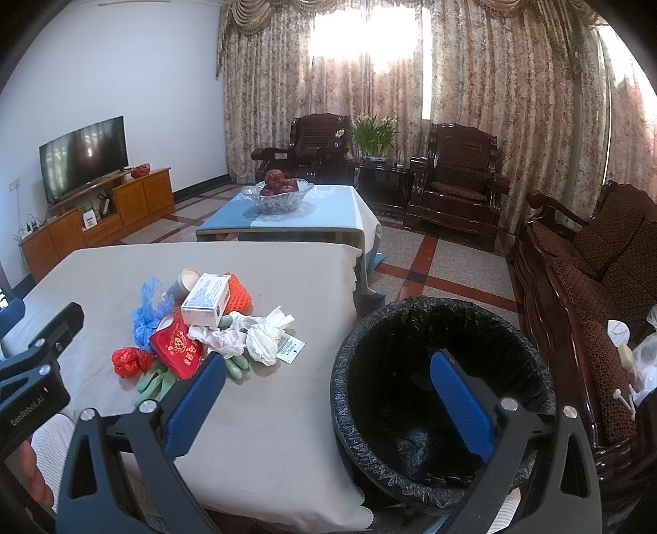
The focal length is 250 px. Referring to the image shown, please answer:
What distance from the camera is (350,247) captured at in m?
0.678

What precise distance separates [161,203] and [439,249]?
10.196 ft

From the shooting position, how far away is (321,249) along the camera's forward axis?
0.638m

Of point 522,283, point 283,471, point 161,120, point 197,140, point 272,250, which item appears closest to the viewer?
point 283,471

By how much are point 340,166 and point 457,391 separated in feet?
8.931

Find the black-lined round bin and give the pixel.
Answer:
(432,396)

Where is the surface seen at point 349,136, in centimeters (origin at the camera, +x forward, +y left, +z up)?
(255.8, -22.1, 163.9)

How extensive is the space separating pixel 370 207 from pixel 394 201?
0.241 m

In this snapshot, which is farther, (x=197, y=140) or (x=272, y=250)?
(x=197, y=140)

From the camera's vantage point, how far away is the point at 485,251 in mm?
1777

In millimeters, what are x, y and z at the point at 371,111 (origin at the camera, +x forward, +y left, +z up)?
(2351, -469, 1886)

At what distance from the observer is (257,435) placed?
0.255 meters

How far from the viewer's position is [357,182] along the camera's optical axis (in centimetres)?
252.8

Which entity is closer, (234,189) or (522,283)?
(522,283)

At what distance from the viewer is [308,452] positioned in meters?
0.240

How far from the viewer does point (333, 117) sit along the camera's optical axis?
8.098 ft

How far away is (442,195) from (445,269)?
2.231ft

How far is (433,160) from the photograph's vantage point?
7.205ft
